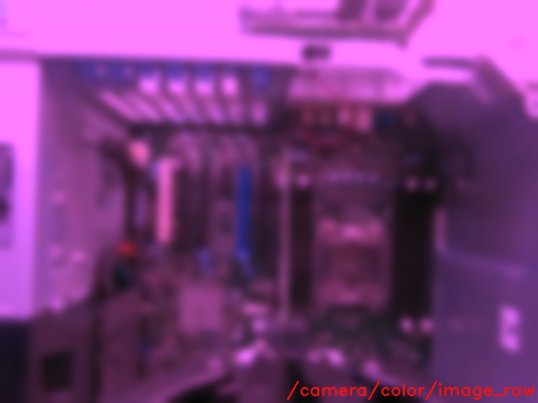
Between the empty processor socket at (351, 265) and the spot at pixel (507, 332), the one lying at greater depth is the empty processor socket at (351, 265).
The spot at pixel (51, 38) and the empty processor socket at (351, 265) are 317 millimetres apart.
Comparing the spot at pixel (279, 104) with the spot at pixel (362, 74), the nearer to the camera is the spot at pixel (362, 74).
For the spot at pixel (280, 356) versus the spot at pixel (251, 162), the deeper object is the spot at pixel (251, 162).
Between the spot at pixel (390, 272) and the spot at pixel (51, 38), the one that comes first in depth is the spot at pixel (51, 38).
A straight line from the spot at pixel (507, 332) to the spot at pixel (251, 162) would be 268 millimetres long.
